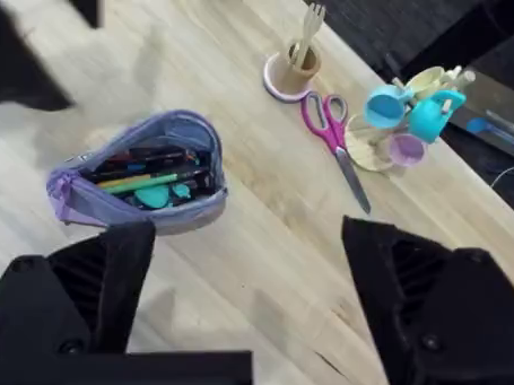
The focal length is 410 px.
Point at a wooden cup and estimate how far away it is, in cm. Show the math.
Pixel: (292, 78)
Edge pixels: (278, 56), (309, 78)
Apparent size = √((309 − 278)² + (78 − 56)²) = 38 px
Real size ≈ 5.5 cm
Depth = focal length × real size / apparent size = 410 × 5.5 / 38 = 59.3 cm
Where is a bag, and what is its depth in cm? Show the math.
Pixel: (179, 129)
Edge pixels: (46, 189), (221, 163)
Apparent size = √((221 − 46)² + (189 − 163)²) = 177 px
Real size ≈ 21.0 cm
Depth = focal length × real size / apparent size = 410 × 21.0 / 177 = 48.6 cm
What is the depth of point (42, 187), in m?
0.521
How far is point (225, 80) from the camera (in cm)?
62.6
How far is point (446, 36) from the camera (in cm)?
149.8
